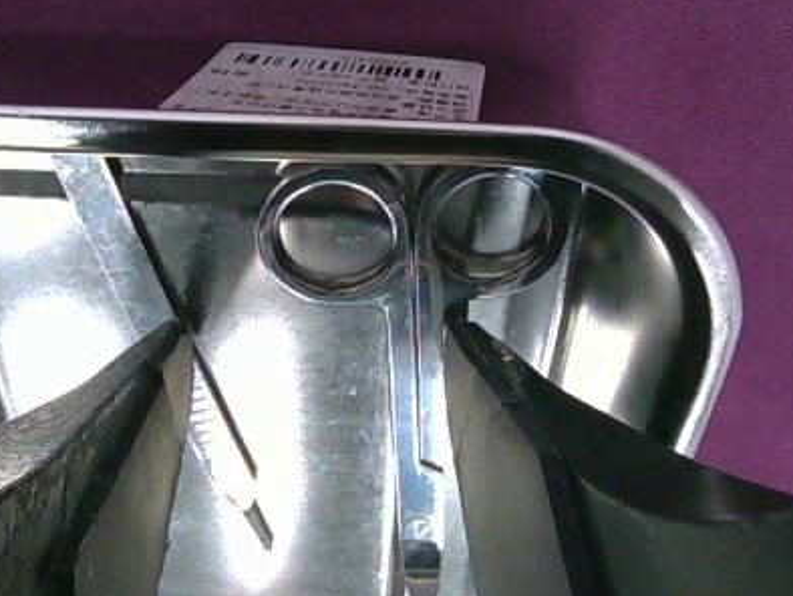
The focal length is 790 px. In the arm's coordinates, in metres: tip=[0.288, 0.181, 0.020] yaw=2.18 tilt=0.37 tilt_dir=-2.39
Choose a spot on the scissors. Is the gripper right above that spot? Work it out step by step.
Scissors: at (435, 266)
Going straight down, the gripper lands at: (321, 320)
Offset right in the picture ~ 0.021 m
Offset up in the picture ~ 0.014 m
Picture right, in the arm's axes = (cos(yaw), sin(yaw)) = (cos(2.18), sin(2.18)) = (-0.572, 0.820)
Picture up, in the arm's axes = (-sin(yaw), cos(yaw)) = (-0.820, -0.572)
Move = offset right * picture right + offset up * picture up = 0.021 * (-0.572, 0.820) + 0.014 * (-0.820, -0.572) = (-0.023, 0.009) m
Goal = tip + move = (0.288, 0.181) + (-0.023, 0.009) = (0.265, 0.190) m
Length of the move = sqrt((-0.023)**2 + 0.009**2) = 0.025 m
Lined up (within 0.02 m)? 0.025 >= 0.02, so no
